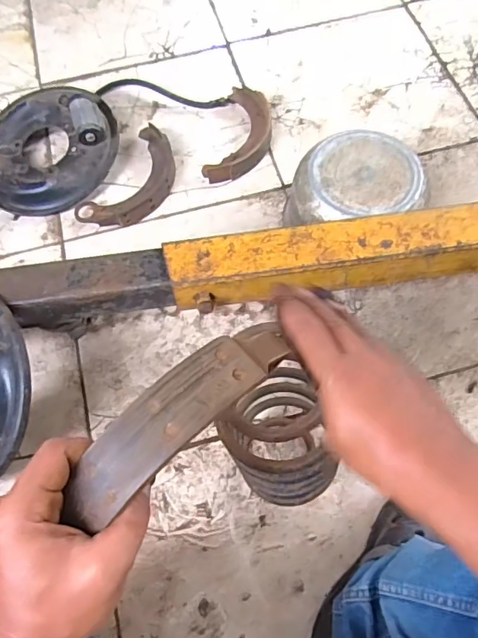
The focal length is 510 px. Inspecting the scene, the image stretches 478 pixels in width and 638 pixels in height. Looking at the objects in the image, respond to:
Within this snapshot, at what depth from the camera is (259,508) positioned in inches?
27.21

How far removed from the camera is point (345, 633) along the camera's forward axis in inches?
20.72

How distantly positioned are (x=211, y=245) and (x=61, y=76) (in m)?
0.618

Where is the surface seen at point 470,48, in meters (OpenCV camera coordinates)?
(0.467, -0.546, 1.026)

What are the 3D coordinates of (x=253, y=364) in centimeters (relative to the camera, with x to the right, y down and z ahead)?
(0.9, 2.7, 29.9)

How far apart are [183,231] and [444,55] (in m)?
0.649

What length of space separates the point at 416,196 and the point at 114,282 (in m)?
0.448

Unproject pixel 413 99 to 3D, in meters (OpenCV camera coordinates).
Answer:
(0.335, -0.422, 0.978)

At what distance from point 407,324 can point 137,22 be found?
2.873 ft

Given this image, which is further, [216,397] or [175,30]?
[175,30]

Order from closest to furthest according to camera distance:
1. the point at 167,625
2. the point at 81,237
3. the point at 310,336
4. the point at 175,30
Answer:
1. the point at 310,336
2. the point at 167,625
3. the point at 81,237
4. the point at 175,30

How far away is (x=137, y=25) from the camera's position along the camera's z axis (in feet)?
3.617

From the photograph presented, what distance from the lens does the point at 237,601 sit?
2.108 feet

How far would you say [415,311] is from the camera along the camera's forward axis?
2.620 feet

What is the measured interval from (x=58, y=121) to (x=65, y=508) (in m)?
0.862

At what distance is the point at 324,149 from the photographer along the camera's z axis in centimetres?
77.9

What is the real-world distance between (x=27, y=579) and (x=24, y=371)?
0.401 meters

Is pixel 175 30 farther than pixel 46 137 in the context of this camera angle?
Yes

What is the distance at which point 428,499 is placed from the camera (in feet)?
0.912

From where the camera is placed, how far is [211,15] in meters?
1.111

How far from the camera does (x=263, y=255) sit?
0.664 m

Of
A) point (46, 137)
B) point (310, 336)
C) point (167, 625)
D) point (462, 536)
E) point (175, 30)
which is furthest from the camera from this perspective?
point (175, 30)

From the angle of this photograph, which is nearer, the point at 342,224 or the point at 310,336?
the point at 310,336
